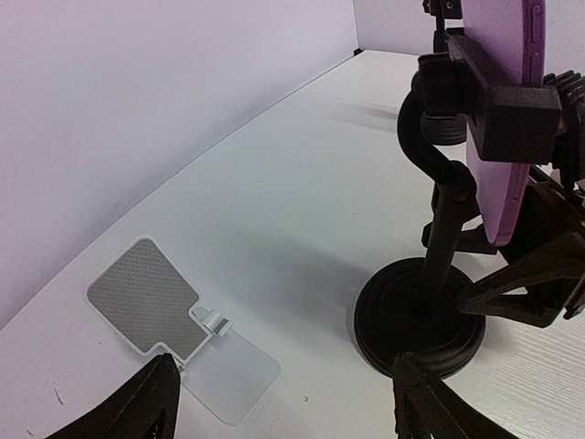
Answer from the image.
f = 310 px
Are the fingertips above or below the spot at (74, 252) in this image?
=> Below
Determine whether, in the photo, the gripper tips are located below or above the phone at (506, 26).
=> Below
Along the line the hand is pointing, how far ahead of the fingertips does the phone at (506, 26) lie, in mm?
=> 27
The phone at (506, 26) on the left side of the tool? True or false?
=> False
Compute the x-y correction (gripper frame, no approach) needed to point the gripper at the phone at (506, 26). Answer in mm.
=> right: 72, up: 112
